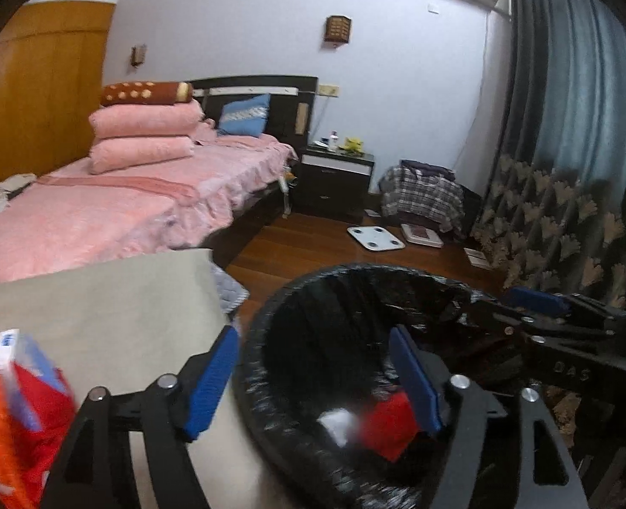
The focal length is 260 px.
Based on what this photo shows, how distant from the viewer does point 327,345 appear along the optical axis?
0.34m

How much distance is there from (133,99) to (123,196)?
65.8 cm

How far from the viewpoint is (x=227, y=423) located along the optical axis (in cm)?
17.4

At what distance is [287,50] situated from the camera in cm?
166.0

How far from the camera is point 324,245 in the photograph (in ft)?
5.03

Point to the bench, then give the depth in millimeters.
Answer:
[120,309], 255 millimeters

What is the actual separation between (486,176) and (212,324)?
2277 mm

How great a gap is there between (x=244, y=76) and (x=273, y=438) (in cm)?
237.5

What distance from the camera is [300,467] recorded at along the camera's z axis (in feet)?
0.42

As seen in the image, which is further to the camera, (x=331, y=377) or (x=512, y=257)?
(x=512, y=257)

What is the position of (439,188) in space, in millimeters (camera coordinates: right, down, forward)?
(907, -481, 1685)

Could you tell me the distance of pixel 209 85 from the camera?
1856 mm

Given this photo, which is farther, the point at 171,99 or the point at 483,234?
the point at 483,234

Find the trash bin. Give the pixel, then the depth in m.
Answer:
[269,326], 0.260 m

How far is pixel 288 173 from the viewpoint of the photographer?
5.707ft

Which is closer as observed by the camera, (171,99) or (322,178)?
(171,99)

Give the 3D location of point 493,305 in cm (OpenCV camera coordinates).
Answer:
(24.2, 6.6, 28.6)

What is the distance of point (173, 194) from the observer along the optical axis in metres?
0.78

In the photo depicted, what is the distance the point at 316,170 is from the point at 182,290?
5.100 feet
